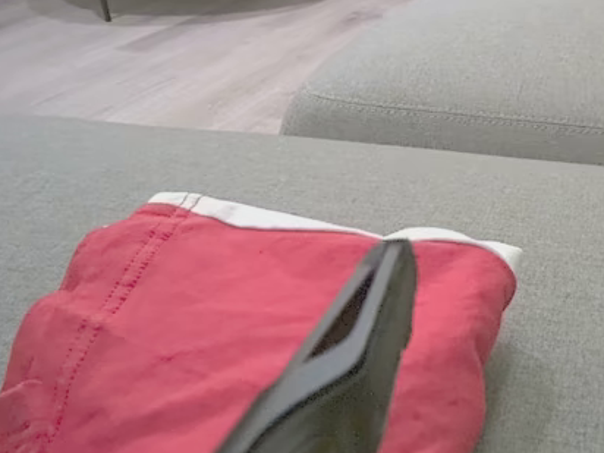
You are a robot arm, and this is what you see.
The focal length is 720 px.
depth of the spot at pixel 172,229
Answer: That's 300 millimeters.
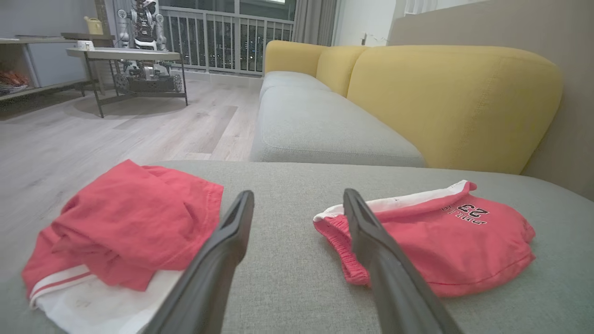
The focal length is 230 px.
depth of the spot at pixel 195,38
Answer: That's 3023 millimeters.
